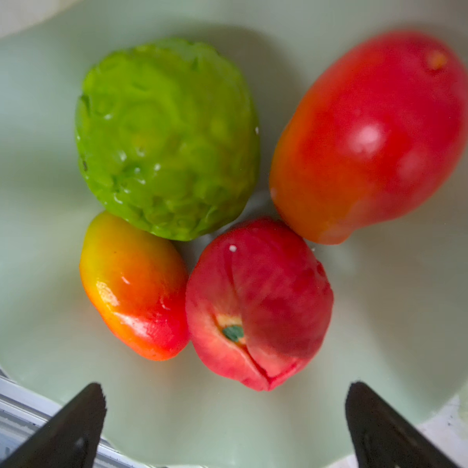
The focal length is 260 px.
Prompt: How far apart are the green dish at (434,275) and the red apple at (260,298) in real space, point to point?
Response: around 7.2 cm

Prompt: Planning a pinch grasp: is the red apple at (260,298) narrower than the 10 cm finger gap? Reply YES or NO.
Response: YES

